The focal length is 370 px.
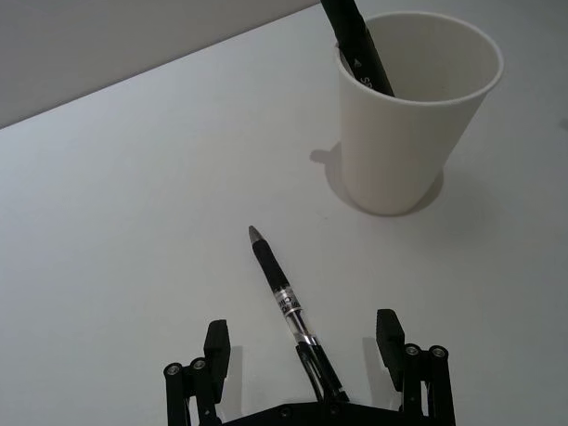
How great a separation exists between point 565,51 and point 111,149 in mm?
463

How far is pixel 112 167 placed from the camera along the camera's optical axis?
29.9 cm

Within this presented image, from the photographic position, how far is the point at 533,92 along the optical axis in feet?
1.116

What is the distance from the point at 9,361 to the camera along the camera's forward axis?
216 millimetres

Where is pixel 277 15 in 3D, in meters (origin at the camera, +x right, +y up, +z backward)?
(-0.007, 0.234, -0.425)

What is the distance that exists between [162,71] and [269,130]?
14.4cm

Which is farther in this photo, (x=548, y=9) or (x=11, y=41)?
(x=548, y=9)

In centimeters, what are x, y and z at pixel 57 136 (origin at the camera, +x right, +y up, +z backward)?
(-20.1, 6.7, -32.1)

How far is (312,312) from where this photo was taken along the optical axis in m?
0.228

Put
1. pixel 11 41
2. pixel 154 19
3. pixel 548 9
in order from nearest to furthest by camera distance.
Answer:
pixel 11 41
pixel 154 19
pixel 548 9

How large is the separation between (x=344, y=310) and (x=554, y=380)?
0.121 m

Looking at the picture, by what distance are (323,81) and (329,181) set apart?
0.422 ft

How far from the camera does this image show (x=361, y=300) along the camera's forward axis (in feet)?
0.759

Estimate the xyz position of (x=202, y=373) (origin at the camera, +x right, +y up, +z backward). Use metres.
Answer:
(-0.034, -0.067, -0.153)

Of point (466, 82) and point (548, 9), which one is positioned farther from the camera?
point (548, 9)

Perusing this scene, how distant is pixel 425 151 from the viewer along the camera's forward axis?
0.196 meters

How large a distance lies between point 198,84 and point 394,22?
210 mm

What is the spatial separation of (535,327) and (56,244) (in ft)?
1.049

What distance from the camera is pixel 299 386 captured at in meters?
0.206

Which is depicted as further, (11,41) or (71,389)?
(11,41)

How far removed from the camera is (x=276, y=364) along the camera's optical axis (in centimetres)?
21.3

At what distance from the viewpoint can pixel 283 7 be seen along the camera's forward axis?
1.387 ft

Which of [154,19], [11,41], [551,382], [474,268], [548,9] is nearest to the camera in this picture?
[551,382]
